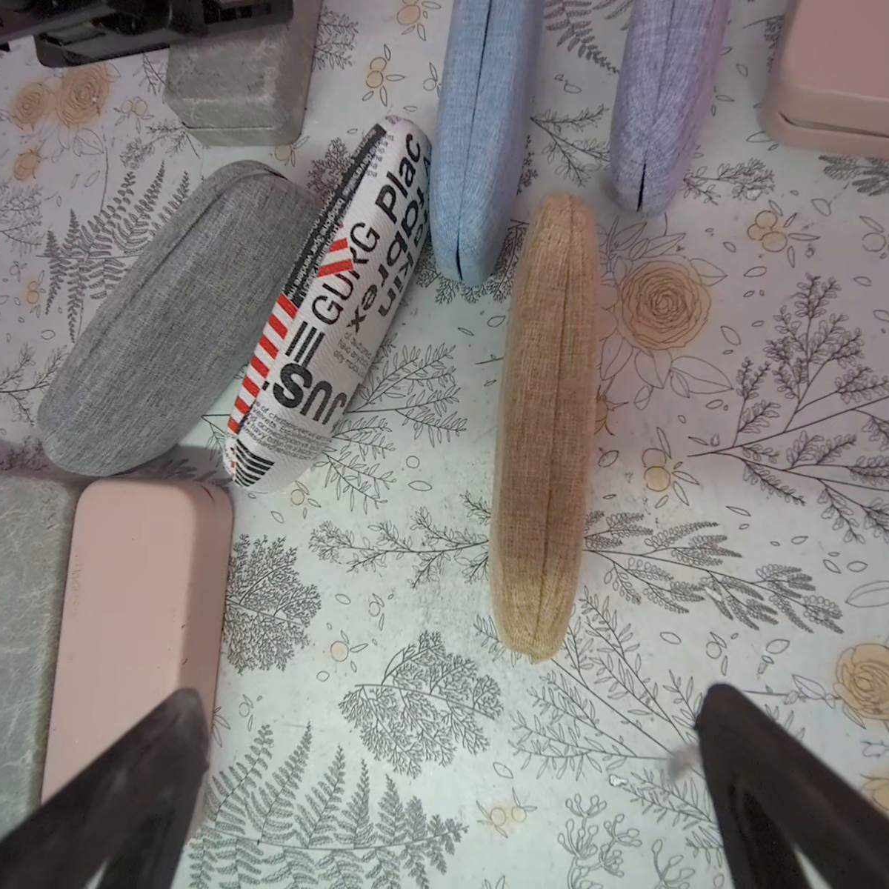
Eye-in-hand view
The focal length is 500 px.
- remaining stroke from the gripper tips to the light blue fabric case seen at (494, 29): 17.6 centimeters
- the grey fabric case seen at (169, 338) left/right of gripper: left
- planar fingertip move to the light blue fabric case seen at (494, 29): right: 1.5 centimeters, then up: 13.4 centimeters
- the grey fabric case seen at (169, 338) along-axis offset from fingertips: 15.4 centimeters
- gripper-frame up/down to the grey fabric case seen at (169, 338): up: 2.6 centimeters
